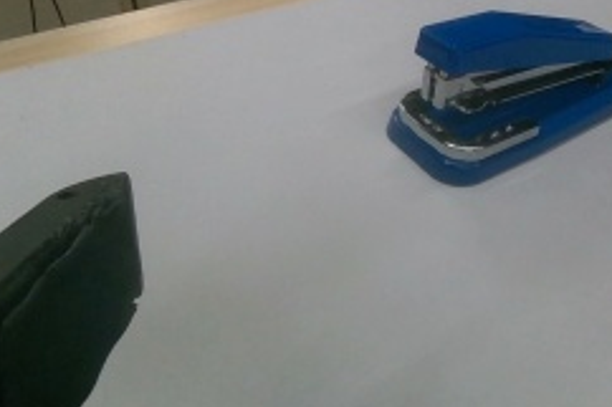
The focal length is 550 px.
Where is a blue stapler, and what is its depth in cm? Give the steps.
Pixel: (529, 79)
Opposite edges: (389, 136), (600, 31)
Size in pixels = √((600 − 389)² + (136 − 31)²) = 236 px
Physical size ≈ 11.2 cm
Distance from the camera = focal length × physical size / size in pixels = 550 × 11.2 / 236 = 26.1 cm
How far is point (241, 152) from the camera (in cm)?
25.4
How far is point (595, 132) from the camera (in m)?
0.264
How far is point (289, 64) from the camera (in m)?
0.319
